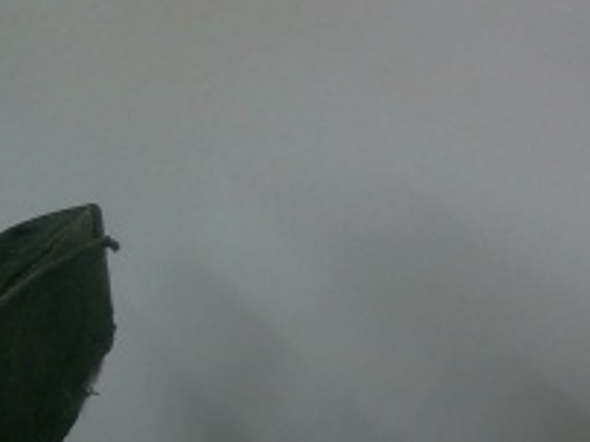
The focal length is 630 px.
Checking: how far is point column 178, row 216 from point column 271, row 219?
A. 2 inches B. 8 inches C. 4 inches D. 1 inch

D

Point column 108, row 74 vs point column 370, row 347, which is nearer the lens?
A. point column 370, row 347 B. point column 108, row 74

A

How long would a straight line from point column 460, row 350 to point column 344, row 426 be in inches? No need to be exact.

1 inch

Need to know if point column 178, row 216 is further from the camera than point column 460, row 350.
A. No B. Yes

B

